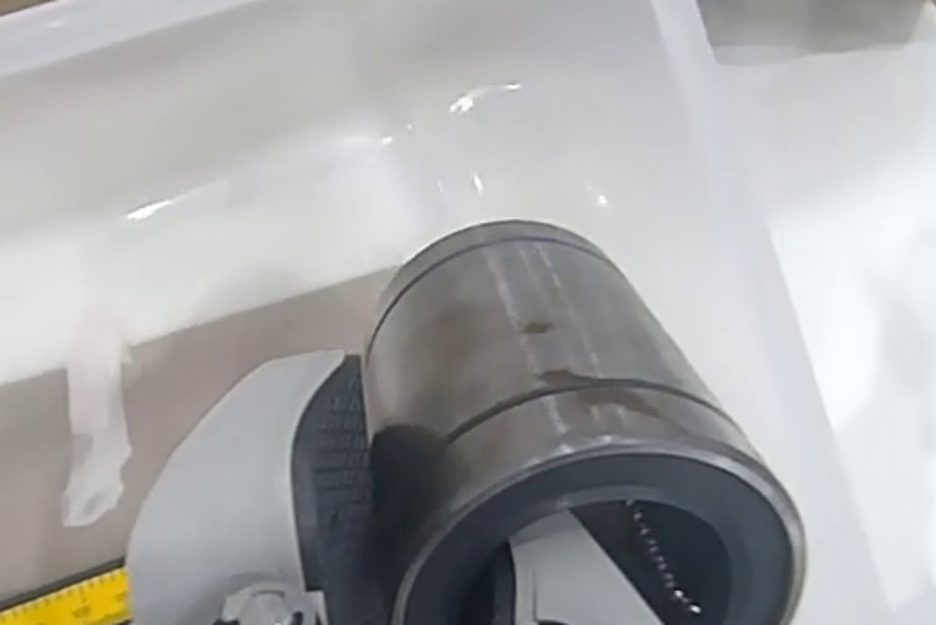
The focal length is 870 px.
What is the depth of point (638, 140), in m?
0.170
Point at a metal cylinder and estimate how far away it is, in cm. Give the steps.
Pixel: (529, 388)
Edge pixels: (375, 491), (749, 449)
Apparent size = √((749 - 375)² + (491 - 449)²) = 376 px
Actual size ≈ 5.0 cm
Distance = focal length · actual size / apparent size = 870 · 5.0 / 376 = 11.6 cm
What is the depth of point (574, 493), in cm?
10.8
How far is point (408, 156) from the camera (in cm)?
24.2
